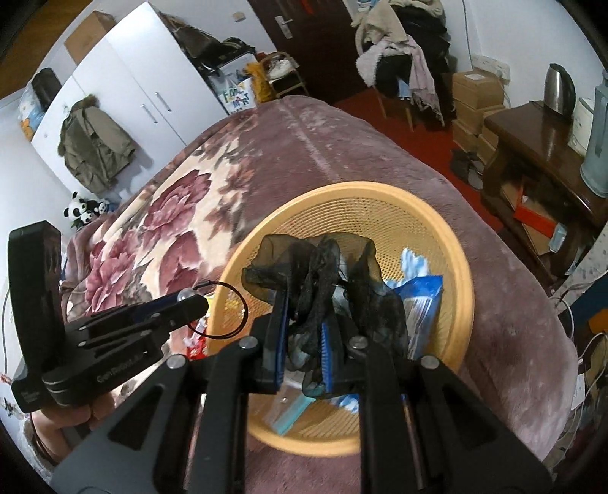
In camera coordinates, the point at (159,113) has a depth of 123.5 centimetres.
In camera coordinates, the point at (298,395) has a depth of 16.9 centimetres.
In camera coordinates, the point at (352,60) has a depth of 168.1 centimetres.
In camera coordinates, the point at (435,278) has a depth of 17.7 centimetres.
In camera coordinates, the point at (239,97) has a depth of 136.5 centimetres.
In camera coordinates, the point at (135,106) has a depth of 112.0 centimetres.
